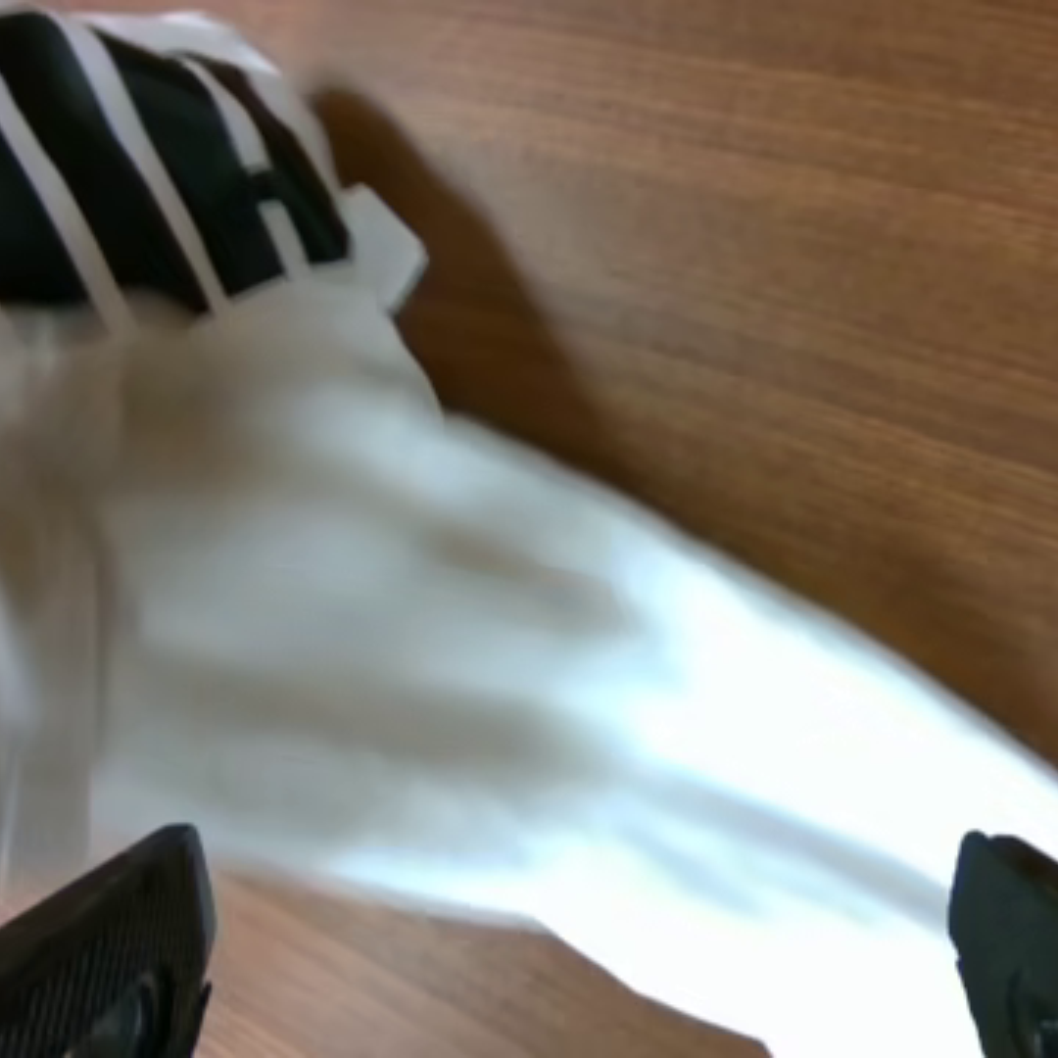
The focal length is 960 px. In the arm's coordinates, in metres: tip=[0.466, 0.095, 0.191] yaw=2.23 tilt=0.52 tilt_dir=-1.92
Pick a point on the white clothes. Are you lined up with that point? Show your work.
White clothes: pixel (348, 648)
Spot straight below the gripper: (796, 649)
Error right in the picture ≈ -0.136 m
Error up in the picture ≈ -0.003 m
Picture right, in the arm's axes = (cos(yaw), sin(yaw)) = (cos(2.23), sin(2.23)) = (-0.612, 0.790)
Picture up, in the arm's axes = (-sin(yaw), cos(yaw)) = (-0.790, -0.612)
Move = error right × picture right + error up × picture up = -0.136 × (-0.612, 0.790) + (-0.003) × (-0.790, -0.612) = (0.086, -0.106) m
Target = tip + move = (0.466, 0.095) + (0.086, -0.106) = (0.552, -0.011) m
Length of the move = √(0.086² + (-0.106)²) = 0.136 m
Lined up (within 0.02 m)? 0.136 ≥ 0.02, so no
